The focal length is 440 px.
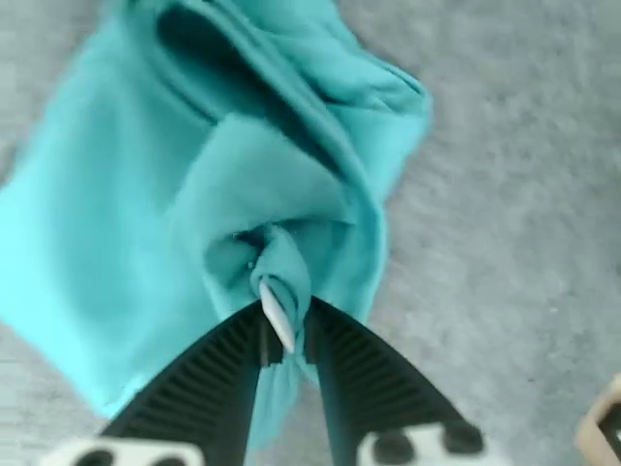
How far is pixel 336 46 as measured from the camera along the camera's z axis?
13.0cm

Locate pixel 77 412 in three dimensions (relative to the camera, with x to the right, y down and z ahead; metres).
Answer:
(-0.105, 0.081, 0.200)

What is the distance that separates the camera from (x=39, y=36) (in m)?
0.16

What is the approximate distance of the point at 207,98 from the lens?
135 millimetres

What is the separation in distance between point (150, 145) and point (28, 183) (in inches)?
1.56

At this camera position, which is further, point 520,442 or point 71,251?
point 520,442

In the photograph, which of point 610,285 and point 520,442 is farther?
point 520,442

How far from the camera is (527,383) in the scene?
0.617 feet

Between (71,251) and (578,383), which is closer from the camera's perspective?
(71,251)

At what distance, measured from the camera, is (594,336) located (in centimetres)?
17.9

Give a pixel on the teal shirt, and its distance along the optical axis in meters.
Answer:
[147, 214], 0.148 meters

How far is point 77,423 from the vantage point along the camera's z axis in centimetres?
20.1

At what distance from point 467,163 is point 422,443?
11.7 centimetres

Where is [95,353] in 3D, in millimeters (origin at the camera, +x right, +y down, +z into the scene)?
(-75, 42, 155)

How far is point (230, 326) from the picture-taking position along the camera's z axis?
0.11 meters

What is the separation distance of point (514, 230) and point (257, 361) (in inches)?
4.50

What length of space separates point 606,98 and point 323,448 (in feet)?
0.60

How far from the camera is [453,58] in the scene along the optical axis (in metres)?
0.16
